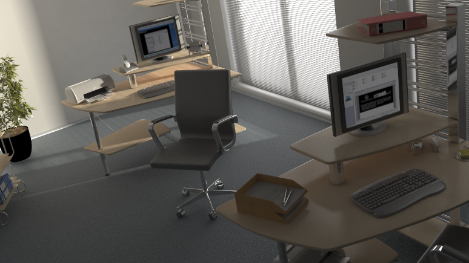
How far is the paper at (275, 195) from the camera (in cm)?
282.3
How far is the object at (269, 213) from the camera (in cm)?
283.7
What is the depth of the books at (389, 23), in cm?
304.0
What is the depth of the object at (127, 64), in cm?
520.0
